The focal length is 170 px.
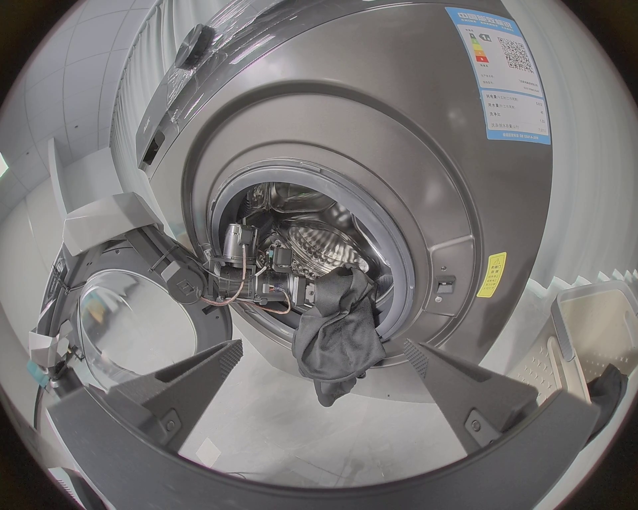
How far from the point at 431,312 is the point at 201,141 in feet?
1.157

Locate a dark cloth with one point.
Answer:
(608, 391)

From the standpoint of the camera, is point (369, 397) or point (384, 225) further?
point (369, 397)

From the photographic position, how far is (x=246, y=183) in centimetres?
17.7

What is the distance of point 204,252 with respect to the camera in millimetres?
306

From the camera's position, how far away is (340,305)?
0.877ft

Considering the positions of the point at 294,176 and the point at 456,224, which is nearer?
the point at 456,224

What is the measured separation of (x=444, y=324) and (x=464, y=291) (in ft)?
0.204

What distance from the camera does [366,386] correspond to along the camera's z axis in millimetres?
363

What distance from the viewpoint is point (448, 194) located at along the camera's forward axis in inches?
4.41

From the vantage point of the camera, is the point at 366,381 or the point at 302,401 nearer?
the point at 366,381

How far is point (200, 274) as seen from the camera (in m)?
0.219

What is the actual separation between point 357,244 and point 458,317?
0.352m

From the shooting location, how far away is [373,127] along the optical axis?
0.108 meters

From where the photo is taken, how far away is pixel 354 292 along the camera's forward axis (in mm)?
276

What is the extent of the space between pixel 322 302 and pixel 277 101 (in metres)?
0.259

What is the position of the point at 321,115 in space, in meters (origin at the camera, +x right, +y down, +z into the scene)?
(0.002, -0.113, 0.116)

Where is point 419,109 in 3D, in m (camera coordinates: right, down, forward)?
(0.069, -0.100, 0.085)
